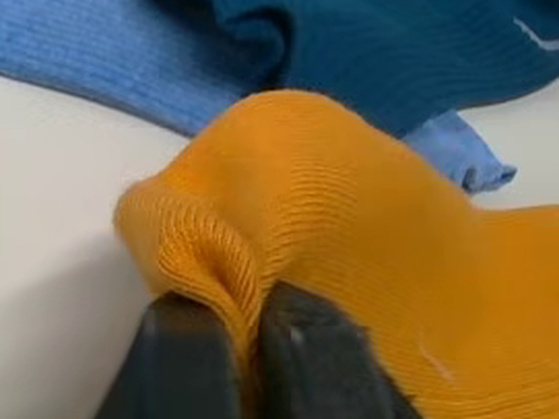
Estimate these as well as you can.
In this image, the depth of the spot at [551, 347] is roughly 173 millimeters.
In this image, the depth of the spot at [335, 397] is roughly 70 millimeters.
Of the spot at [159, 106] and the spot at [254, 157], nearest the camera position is the spot at [254, 157].
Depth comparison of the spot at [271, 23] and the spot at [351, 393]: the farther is the spot at [271, 23].
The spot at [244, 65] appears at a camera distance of 201 millimeters.
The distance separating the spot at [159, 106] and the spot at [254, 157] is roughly 81 millimeters.
